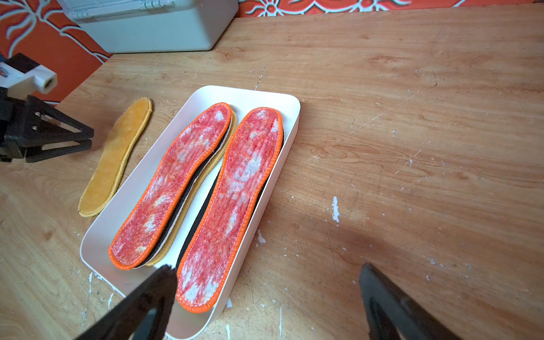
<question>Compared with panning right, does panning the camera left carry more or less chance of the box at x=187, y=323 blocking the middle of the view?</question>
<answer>More.</answer>
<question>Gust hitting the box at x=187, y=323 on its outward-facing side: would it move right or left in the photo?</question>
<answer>Right.</answer>
